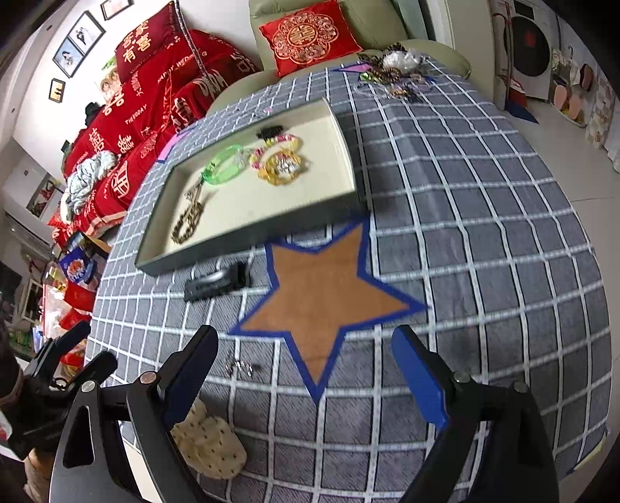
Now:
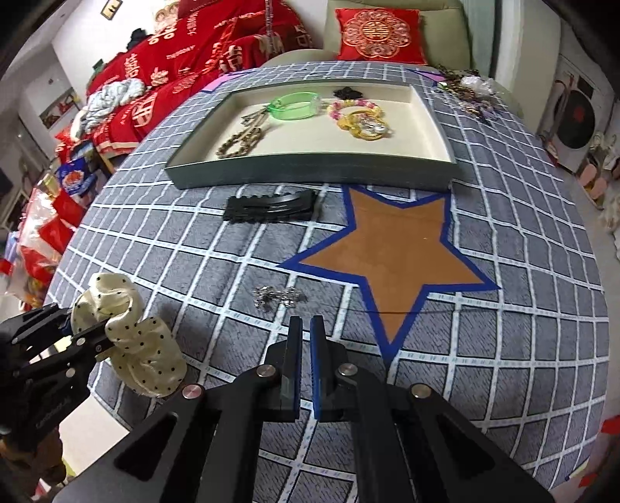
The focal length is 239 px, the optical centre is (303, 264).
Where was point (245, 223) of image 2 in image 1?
[201, 301]
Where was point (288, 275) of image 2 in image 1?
[234, 341]
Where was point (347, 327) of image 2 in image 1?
[280, 376]
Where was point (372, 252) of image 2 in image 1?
[293, 307]
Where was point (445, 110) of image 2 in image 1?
[369, 106]
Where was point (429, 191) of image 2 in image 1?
[346, 221]
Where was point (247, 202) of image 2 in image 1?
[197, 283]
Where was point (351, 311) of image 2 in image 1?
[282, 362]
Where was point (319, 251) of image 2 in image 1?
[253, 316]
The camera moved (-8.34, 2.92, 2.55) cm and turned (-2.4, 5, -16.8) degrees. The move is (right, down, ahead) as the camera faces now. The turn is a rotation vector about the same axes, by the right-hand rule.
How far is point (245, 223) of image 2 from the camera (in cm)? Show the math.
Same point in image 1: (201, 301)
Lens distortion: too large to triangulate
Depth by eye ≈ 19.9 cm
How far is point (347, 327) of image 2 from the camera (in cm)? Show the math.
Same point in image 1: (280, 376)
Lens distortion: too large to triangulate
Depth by eye ≈ 14.6 cm
